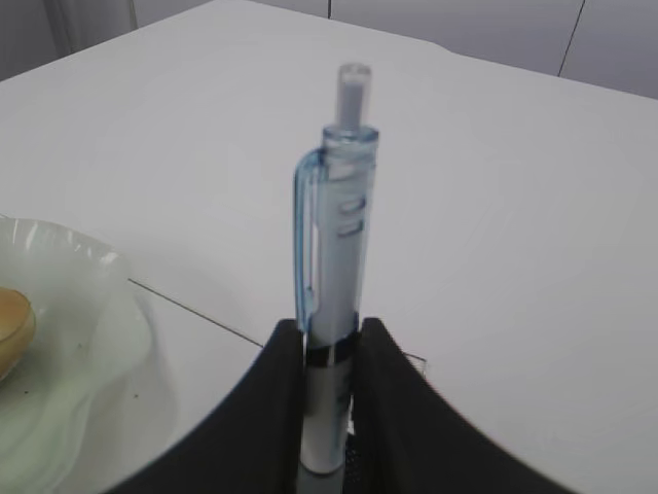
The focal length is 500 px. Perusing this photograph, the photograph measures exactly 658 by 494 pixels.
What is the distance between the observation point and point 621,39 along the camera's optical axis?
676mm

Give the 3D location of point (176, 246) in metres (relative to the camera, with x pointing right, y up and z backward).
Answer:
(-0.122, -0.015, -0.399)

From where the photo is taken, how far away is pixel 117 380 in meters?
0.305

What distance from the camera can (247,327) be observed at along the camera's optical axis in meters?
0.338

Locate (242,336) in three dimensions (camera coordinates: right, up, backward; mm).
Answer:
(-59, -71, -334)

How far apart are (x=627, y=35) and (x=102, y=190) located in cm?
67.1

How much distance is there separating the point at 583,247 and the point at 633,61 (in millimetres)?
415

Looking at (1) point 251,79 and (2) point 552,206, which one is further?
(1) point 251,79

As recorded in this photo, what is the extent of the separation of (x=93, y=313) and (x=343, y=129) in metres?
0.276

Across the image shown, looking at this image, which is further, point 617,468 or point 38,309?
point 38,309

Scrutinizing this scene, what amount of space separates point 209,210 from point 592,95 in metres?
0.494

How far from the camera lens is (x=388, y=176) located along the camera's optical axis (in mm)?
481

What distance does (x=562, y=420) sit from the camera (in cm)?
29.4

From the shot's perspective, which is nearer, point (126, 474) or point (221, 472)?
point (221, 472)

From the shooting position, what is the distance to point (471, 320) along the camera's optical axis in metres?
0.349

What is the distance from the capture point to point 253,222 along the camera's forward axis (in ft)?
1.389

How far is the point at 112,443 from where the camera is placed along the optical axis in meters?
0.275
